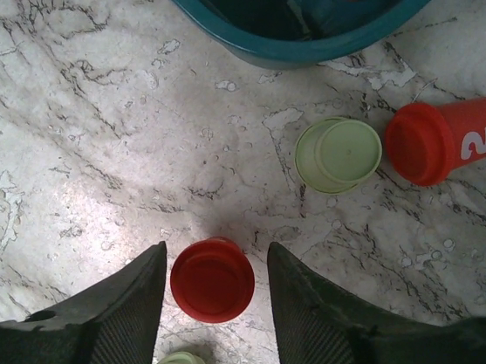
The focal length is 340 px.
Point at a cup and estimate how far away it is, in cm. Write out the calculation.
Pixel: (430, 140)
Endpoints: (440, 105), (446, 177)
Size in the image = sqrt((446 - 440)**2 + (177 - 105)**2) = 72 px
Real size ~ 3.0 cm
Depth = focal length * real size / size in the image = 340 * 3.0 / 72 = 14.2 cm
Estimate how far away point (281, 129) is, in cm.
17.1
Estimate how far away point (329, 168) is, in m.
0.13
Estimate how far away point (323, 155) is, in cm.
13.2
